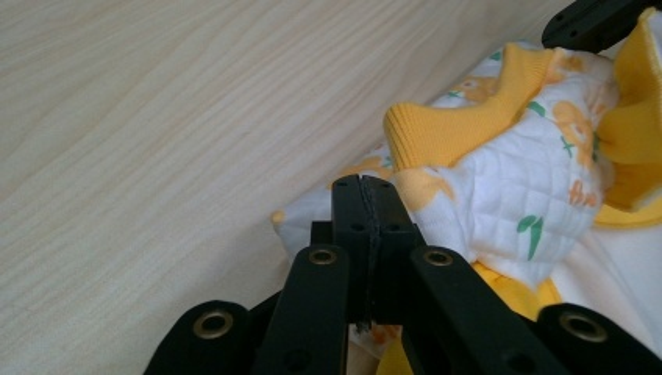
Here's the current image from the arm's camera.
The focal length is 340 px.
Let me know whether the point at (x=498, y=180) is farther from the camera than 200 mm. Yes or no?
no
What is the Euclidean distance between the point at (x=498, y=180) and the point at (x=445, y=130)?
24 mm
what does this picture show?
a black gripper over some crumpled white and yellow printed fabric on a light wood-look surface.
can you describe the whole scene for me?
a black gripper with its jaws together reaches in from the bottom over a pale wood-grain surface. next to it is a bunched-up white quilted cloth with orange and green prints and yellow ribbed trim. part of another black object shows at the top right.
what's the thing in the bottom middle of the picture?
it's a black two-jawed gripper.
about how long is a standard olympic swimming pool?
50 metres
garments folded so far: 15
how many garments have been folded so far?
15 garments have been folded so far.
